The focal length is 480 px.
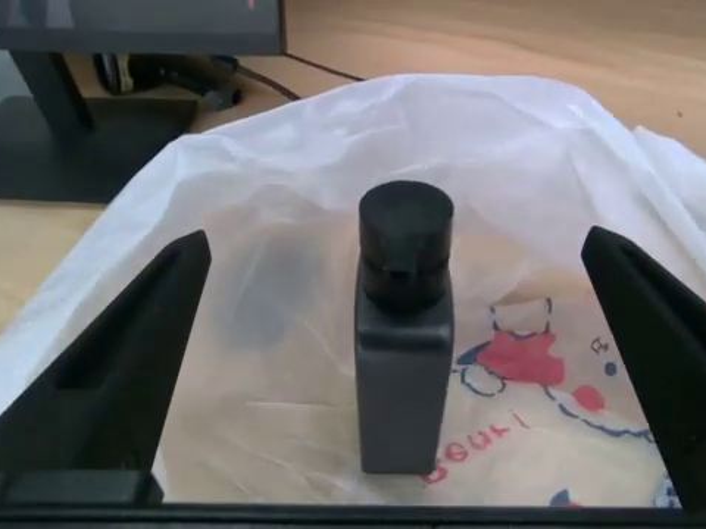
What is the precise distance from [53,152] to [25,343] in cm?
38.8

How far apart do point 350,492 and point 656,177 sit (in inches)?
8.07

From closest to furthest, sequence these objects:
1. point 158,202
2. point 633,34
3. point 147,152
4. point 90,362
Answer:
point 90,362 → point 158,202 → point 633,34 → point 147,152

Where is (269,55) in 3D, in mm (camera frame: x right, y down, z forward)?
(-63, -159, 368)

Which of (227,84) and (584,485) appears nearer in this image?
(584,485)

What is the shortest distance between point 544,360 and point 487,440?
2.41 inches

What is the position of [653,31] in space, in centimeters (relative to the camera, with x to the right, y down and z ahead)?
(22.1, -17.1, 34.6)

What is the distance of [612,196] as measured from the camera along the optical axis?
23.0 cm

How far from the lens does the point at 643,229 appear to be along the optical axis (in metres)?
0.229

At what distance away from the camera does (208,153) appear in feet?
0.534

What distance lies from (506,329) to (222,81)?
0.434 metres

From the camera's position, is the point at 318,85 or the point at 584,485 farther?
the point at 318,85

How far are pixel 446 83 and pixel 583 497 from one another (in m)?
0.194

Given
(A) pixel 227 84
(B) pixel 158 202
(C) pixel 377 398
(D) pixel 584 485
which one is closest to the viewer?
(B) pixel 158 202

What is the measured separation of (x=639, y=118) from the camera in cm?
39.0

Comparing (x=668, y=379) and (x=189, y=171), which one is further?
(x=189, y=171)

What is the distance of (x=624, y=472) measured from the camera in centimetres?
22.2

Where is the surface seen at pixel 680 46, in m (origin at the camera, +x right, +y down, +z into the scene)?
(0.240, -0.160, 0.346)

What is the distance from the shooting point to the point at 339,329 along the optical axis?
0.281m

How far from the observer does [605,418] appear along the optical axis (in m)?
0.244

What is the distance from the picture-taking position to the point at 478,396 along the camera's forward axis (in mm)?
259

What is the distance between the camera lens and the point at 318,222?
221mm

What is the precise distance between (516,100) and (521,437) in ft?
0.534
